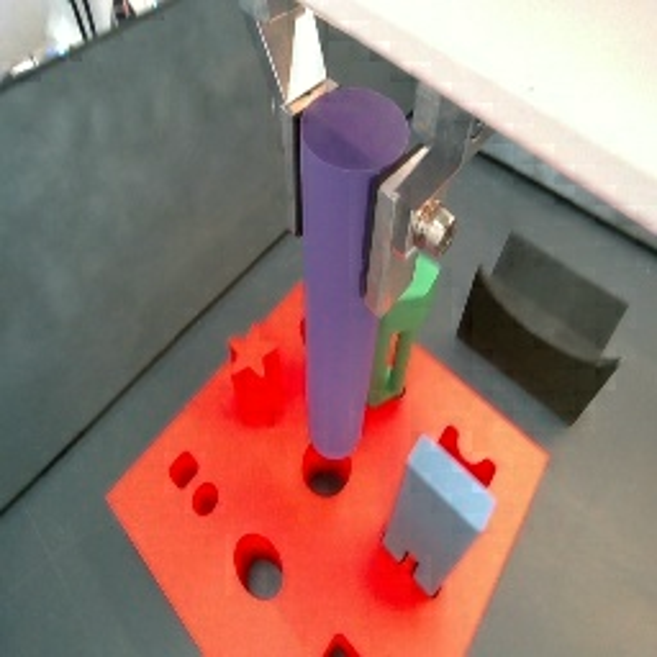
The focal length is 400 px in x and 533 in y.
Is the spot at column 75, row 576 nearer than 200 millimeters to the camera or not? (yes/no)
No.
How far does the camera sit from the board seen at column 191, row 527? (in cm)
About 28 centimeters.
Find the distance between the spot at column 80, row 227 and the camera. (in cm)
About 36 centimeters.
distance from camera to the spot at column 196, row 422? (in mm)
About 313 millimeters.
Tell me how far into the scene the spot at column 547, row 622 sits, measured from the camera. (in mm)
About 290 millimeters.
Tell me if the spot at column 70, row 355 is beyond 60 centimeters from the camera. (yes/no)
No.
